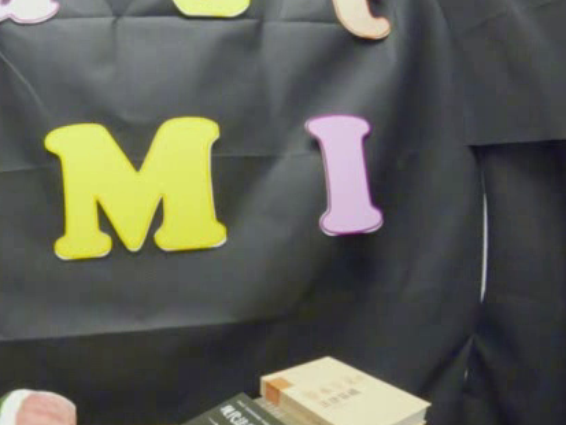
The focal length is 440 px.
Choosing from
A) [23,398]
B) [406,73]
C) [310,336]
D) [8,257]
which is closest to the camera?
[23,398]

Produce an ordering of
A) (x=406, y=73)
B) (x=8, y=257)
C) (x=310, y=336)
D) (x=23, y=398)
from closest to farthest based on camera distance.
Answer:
(x=23, y=398) < (x=8, y=257) < (x=310, y=336) < (x=406, y=73)

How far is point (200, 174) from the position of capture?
0.895 metres

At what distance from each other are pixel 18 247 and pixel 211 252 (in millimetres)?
394

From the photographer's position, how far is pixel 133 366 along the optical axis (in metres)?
0.803

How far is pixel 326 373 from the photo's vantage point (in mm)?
735

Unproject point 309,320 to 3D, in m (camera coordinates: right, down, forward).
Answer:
(0.065, 0.270, 0.966)

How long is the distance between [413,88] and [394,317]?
67.5 cm

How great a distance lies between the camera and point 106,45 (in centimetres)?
84.3

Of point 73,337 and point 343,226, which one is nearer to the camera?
point 73,337

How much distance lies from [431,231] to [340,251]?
281mm

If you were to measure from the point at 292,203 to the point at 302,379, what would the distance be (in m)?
0.422

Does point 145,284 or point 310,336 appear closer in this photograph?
point 145,284

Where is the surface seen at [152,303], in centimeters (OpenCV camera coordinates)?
(-25.6, 20.8, 83.5)

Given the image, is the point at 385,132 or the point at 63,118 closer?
the point at 63,118

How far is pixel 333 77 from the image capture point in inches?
40.80

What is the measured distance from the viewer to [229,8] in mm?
950

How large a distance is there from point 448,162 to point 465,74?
12.28 inches

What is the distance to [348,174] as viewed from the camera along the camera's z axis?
1.015 metres

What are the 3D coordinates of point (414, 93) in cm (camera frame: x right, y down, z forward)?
(37.4, -36.9, 112.0)

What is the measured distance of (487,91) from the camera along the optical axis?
107.1 centimetres

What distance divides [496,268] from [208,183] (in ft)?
2.602

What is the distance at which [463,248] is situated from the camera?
1.126m
